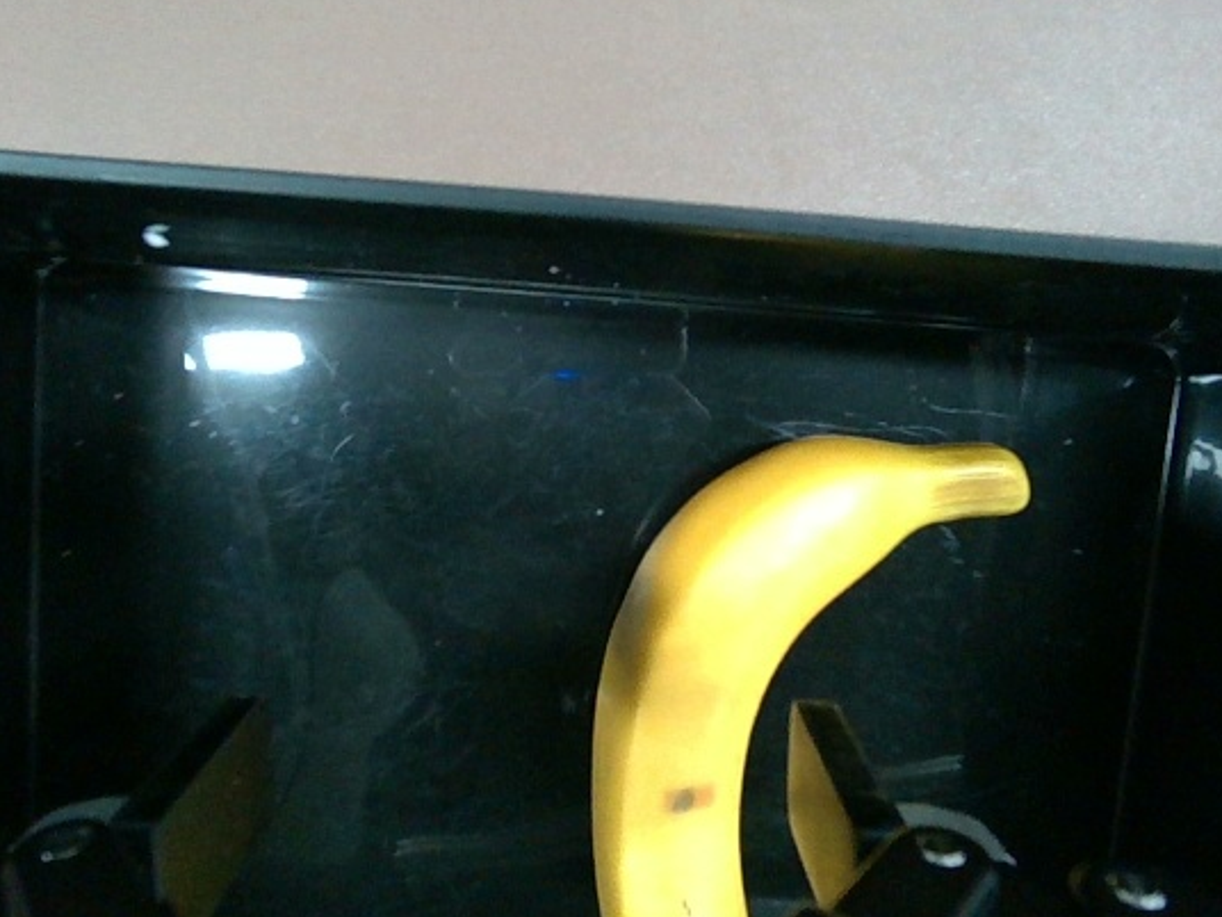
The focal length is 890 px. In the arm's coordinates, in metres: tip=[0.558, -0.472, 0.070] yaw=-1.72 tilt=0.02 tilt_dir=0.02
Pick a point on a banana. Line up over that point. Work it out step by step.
Banana: at (728, 660)
Going straight down, the gripper lands at: (549, 630)
Error right in the image ≈ 0.043 m
Error up in the image ≈ 0.004 m
Image right, in the arm's axes = (cos(yaw), sin(yaw)) = (cos(-1.72), sin(-1.72)) = (-0.149, -0.989)
Image up, in the arm's axes = (-sin(yaw), cos(yaw)) = (0.989, -0.149)
Move = error right * image right + error up * image up = 0.043 * (-0.149, -0.989) + 0.004 * (0.989, -0.149) = (-0.002, -0.043) m
Goal = tip + move = (0.558, -0.472) + (-0.002, -0.043) = (0.556, -0.515) m
Distance to move = sqrt((-0.002)^2 + (-0.043)^2) = 0.043 m
Already lined up (within 0.02 m)? 0.043 >= 0.02, so no
